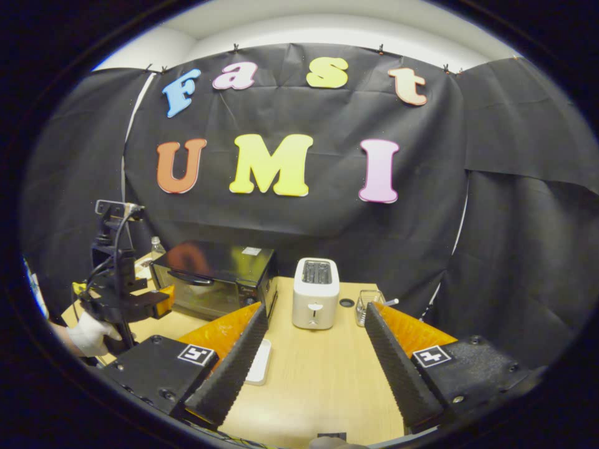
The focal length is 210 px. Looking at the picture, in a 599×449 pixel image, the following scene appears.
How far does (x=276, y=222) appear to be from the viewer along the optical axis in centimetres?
87.0

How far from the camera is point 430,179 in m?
0.719

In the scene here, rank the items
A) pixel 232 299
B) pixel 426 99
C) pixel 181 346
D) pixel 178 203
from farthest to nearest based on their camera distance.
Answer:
pixel 178 203, pixel 426 99, pixel 232 299, pixel 181 346

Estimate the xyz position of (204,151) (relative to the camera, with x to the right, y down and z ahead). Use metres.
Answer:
(-0.459, -0.397, 0.832)

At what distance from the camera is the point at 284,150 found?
0.814 m

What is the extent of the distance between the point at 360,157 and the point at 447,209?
475 millimetres

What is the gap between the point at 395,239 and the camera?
81.0cm

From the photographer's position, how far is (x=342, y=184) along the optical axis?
2.617 ft

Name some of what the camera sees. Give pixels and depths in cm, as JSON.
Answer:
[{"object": "table", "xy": [315, 380], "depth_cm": 32.2}]

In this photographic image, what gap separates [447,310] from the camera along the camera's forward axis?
698 millimetres

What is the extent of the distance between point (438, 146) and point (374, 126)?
31.2cm

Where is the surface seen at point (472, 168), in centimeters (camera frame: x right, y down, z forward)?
(75.5, -29.2, 60.0)

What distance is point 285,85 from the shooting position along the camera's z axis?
727 mm

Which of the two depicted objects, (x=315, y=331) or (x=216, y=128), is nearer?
(x=315, y=331)

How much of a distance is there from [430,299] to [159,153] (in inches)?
68.84

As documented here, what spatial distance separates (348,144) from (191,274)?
775 millimetres

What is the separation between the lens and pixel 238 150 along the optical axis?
0.830m

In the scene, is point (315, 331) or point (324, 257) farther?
point (324, 257)
